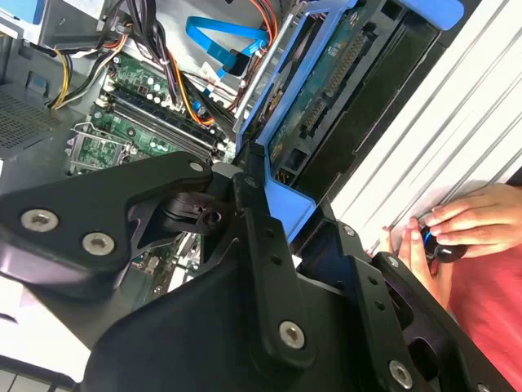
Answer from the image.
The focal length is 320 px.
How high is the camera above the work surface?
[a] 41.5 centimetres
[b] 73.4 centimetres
a
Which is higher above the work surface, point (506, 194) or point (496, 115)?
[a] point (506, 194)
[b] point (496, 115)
a
